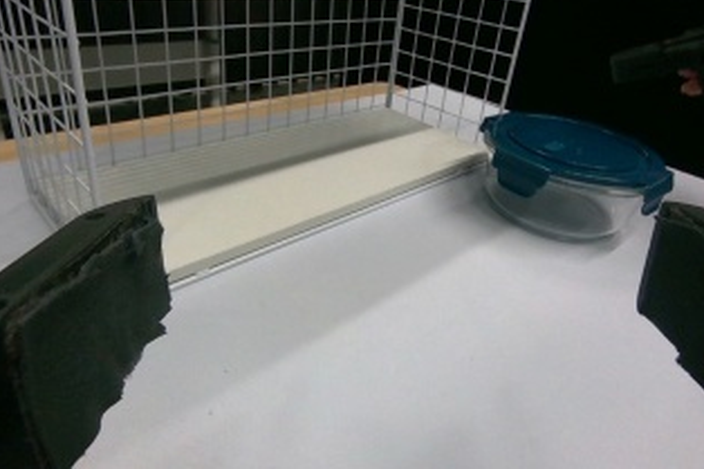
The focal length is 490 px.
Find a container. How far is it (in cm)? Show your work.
Location: (575, 176)
Edge pixels: (489, 163), (663, 198)
Size in pixels = √((663 − 489)² + (198 − 163)²) = 177 px
Actual size ≈ 13.8 cm
Depth = focal length × actual size / size in pixels = 490 × 13.8 / 177 = 38.2 cm
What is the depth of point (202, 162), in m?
0.42
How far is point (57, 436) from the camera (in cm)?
6.1
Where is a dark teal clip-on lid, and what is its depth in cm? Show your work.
Location: (550, 146)
Edge pixels: (493, 149), (670, 175)
Size in pixels = √((670 − 493)² + (175 − 149)²) = 179 px
Actual size ≈ 14.3 cm
Depth = focal length × actual size / size in pixels = 490 × 14.3 / 179 = 39.1 cm
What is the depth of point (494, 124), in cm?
42.9
